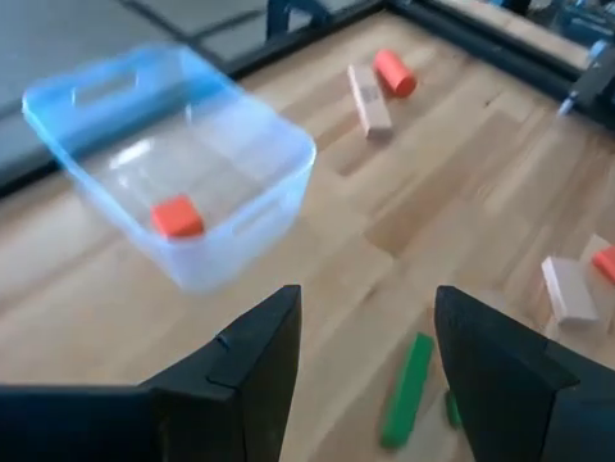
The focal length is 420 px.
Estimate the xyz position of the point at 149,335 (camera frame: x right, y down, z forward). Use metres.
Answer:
(-0.113, 0.075, 0.305)

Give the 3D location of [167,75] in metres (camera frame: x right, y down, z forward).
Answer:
(-0.131, -0.146, 0.400)

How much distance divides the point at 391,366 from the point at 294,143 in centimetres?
19.1

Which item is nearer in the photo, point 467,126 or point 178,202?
point 178,202

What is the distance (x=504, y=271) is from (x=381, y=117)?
214mm

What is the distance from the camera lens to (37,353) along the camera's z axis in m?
0.290

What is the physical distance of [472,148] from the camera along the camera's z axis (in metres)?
0.469

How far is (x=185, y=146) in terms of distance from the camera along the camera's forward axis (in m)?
0.422

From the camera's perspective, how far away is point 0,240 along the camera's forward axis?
0.341 m

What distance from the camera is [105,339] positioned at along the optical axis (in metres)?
0.300

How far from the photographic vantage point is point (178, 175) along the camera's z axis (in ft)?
1.311

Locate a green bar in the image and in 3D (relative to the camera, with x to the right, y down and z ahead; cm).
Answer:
(408, 386), at (6.9, 10.6, 27.7)

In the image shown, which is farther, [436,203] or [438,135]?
[438,135]

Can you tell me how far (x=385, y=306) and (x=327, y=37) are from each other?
16.25 inches

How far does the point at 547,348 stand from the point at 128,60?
15.54 inches

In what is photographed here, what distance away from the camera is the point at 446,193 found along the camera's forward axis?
0.421 m

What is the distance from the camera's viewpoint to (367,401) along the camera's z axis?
0.288 metres

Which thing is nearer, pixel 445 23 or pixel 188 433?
pixel 188 433
